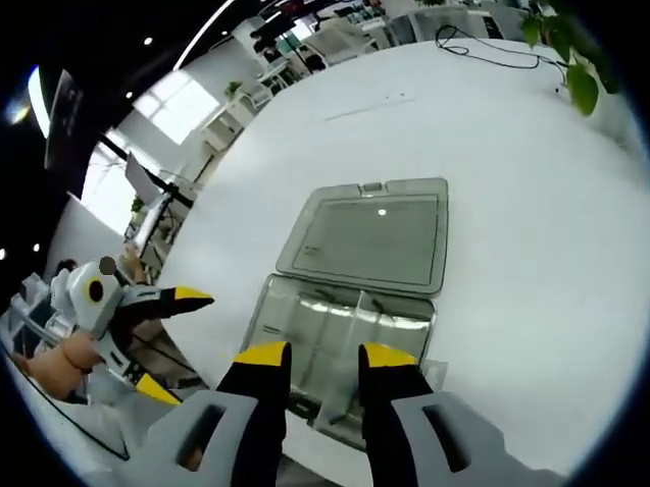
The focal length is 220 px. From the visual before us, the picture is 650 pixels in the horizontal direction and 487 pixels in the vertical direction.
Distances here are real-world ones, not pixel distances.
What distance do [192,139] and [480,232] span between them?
17.389ft

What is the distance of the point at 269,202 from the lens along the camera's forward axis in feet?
1.229

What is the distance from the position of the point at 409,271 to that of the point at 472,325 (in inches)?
2.87

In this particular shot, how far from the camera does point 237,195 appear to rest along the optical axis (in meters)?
0.475

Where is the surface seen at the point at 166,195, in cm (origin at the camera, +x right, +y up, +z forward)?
(-58.4, 18.3, 62.9)

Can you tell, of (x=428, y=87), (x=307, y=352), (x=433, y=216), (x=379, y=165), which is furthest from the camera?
(x=428, y=87)

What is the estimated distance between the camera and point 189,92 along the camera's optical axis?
3354 millimetres

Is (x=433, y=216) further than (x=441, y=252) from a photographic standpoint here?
Yes

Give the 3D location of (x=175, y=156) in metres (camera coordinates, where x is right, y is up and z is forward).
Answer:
(-3.233, 1.906, 3.569)

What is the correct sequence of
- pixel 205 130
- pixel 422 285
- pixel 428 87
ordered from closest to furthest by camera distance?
1. pixel 422 285
2. pixel 428 87
3. pixel 205 130

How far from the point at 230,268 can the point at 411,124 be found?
38.3 cm

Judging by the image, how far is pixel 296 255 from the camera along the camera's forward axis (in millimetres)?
232

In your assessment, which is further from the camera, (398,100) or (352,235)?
(398,100)

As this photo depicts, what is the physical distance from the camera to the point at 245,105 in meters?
2.879

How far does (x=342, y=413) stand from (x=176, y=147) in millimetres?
5214

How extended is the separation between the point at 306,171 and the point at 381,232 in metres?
0.214

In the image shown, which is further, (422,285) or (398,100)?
(398,100)

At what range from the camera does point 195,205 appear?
0.666 meters

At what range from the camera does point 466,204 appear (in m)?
0.185

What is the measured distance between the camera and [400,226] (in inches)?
7.55

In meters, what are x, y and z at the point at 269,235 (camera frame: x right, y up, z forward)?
(-0.085, 0.012, 0.324)

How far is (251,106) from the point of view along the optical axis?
2.948m

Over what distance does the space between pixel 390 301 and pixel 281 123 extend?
2.077 feet
